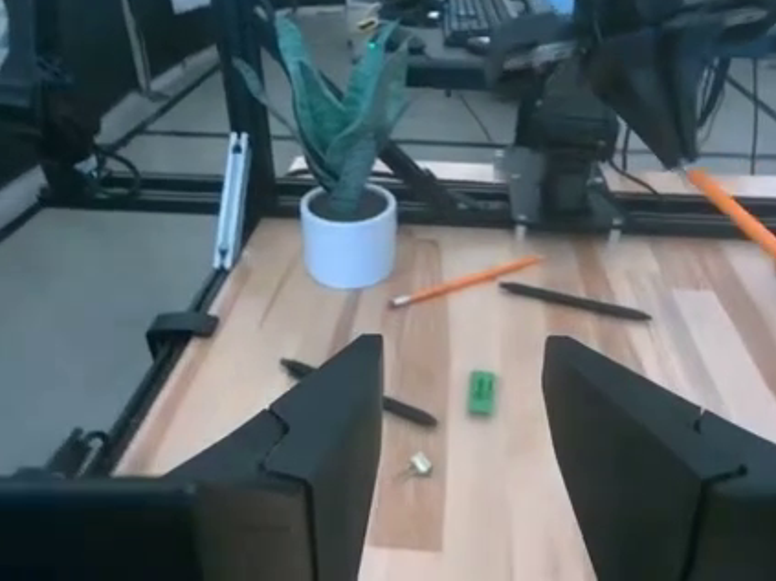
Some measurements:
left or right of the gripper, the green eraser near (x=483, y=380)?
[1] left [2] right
[2]
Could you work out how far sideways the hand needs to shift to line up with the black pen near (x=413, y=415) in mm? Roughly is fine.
8 mm left
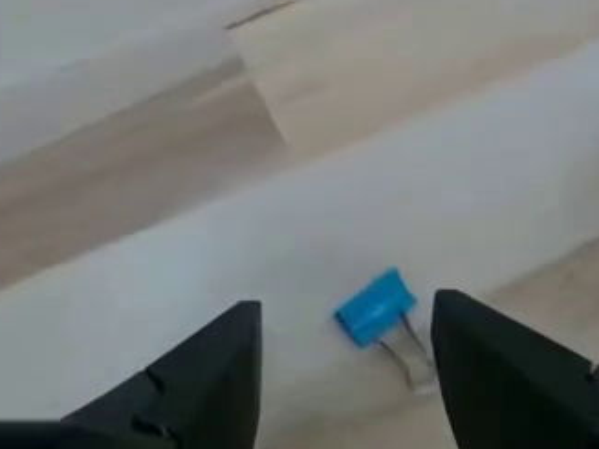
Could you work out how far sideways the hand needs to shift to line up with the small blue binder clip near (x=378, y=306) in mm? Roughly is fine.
7 mm right
